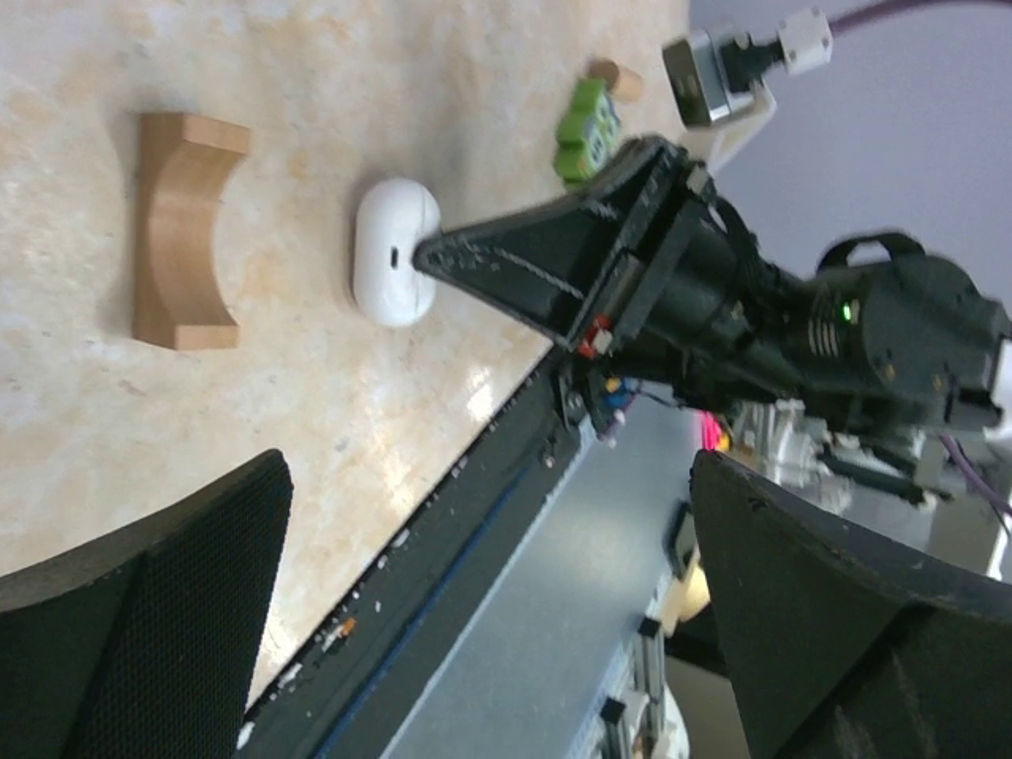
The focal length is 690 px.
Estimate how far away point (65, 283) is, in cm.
21.1
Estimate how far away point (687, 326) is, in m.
0.319
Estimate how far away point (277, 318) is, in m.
0.287
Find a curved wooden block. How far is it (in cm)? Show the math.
Location: (193, 146)
Opposite edges: (181, 350), (196, 116)
Apparent size = sqrt((196 - 181)**2 + (350 - 116)**2) = 234 px
True size ~ 7.4 cm
Distance = focal length * true size / apparent size = 690 * 7.4 / 234 = 21.8 cm
